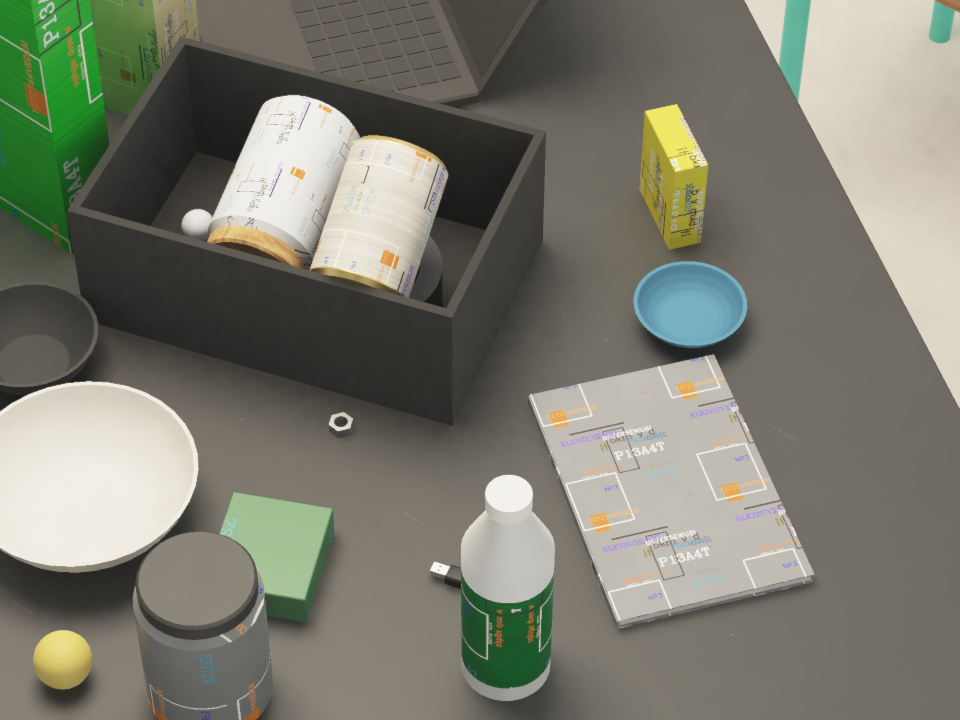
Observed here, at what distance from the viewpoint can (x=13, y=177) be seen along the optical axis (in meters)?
2.11

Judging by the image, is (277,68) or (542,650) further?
(277,68)

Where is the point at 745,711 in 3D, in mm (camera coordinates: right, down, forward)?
(180, 238, 1850)

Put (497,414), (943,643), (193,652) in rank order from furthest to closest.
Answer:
(497,414) → (943,643) → (193,652)

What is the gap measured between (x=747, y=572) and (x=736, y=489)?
0.243 feet

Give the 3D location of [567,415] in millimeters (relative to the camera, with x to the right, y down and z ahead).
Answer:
(64, 41, 2008)

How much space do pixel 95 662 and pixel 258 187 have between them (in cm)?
36.9

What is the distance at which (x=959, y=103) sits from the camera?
3422mm

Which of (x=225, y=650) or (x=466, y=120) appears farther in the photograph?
(x=466, y=120)

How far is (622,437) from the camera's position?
199.4 centimetres

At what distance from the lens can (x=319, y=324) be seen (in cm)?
198.2

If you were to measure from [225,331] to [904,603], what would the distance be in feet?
1.76

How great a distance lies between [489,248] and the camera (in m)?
1.97

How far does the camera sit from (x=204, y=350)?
2.05 m

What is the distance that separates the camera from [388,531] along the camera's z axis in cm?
194.9

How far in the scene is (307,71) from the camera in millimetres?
2087

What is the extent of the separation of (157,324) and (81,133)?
0.15 m
